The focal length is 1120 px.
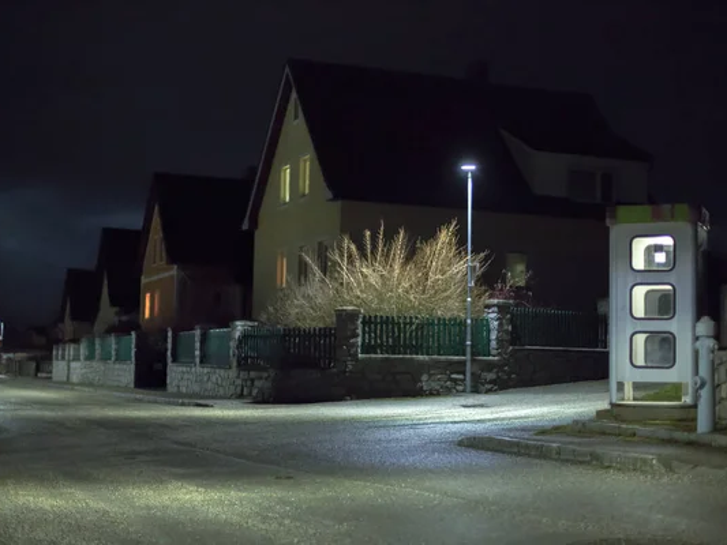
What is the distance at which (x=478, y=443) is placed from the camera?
15.0m

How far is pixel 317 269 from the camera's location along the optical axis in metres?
34.1

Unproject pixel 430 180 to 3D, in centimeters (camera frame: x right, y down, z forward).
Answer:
(224, -308, 3738)

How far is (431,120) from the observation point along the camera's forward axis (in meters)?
40.2

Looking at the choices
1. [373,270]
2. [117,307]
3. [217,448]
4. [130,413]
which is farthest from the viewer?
[117,307]

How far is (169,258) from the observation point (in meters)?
48.0

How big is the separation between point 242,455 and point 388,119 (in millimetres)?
25975

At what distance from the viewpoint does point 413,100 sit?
4104 cm

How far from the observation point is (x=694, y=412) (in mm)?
15572

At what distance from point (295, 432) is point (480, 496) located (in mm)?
8170

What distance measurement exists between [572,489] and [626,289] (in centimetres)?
556

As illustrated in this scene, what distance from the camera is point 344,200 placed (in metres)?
35.5

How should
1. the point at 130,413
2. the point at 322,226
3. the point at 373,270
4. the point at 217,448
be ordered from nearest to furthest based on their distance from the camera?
the point at 217,448
the point at 130,413
the point at 373,270
the point at 322,226

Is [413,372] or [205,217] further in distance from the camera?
[205,217]

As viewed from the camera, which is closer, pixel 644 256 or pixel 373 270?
pixel 644 256

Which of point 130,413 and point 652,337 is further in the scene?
point 130,413

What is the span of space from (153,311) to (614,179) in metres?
23.7

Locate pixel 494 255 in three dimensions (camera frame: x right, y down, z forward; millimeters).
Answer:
(4363, -568, 37188)

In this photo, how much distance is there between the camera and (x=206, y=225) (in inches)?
1961

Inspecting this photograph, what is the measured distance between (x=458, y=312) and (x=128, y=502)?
20.4 metres

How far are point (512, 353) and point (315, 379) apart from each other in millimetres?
4924

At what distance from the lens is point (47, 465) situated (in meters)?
13.6

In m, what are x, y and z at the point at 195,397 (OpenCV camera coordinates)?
(-4.65, 3.46, 31.07)
